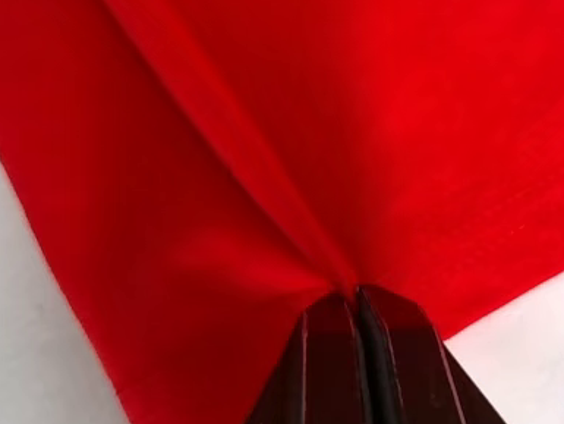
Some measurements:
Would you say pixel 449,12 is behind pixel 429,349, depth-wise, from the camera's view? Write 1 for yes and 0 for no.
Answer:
1
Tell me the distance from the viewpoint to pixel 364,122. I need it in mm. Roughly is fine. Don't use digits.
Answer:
one hundred seven millimetres
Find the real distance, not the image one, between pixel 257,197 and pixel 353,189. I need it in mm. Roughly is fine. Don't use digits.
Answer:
seventeen millimetres
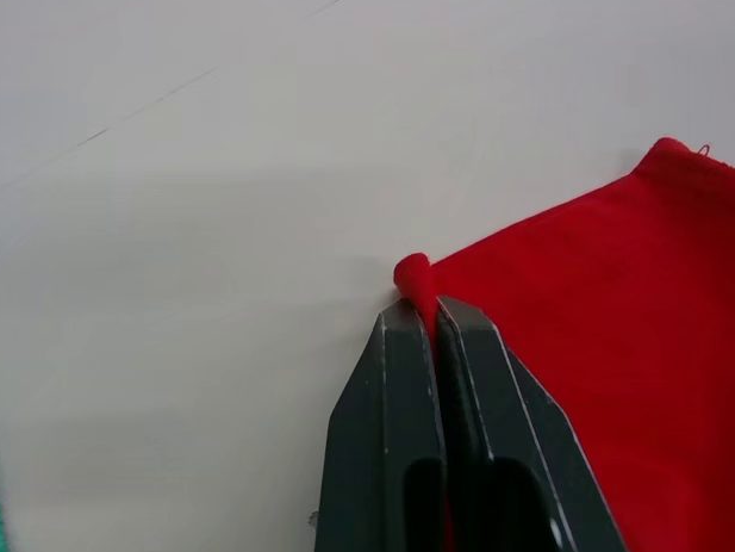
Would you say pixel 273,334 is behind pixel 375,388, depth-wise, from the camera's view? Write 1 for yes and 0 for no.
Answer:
1
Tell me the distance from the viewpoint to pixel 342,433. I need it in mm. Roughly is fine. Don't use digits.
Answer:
sixty-one millimetres
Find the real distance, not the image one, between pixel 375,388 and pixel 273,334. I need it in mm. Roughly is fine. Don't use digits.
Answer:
forty-two millimetres
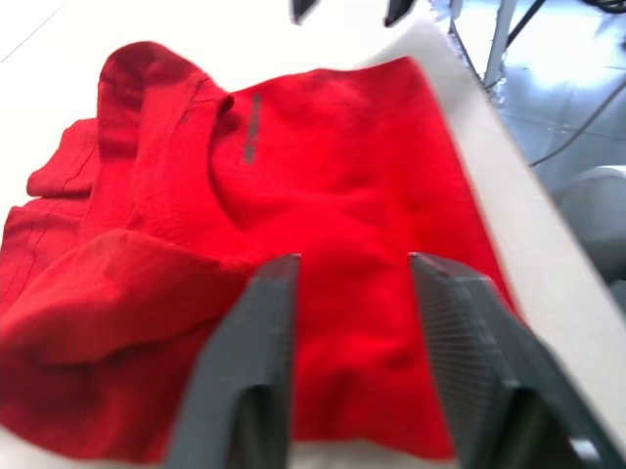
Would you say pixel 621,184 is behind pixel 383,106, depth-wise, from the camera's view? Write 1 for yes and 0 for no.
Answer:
1
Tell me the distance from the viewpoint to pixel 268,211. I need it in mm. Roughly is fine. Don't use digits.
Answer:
one hundred fifty-six millimetres
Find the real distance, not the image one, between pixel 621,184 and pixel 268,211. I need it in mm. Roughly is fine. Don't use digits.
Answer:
three hundred two millimetres
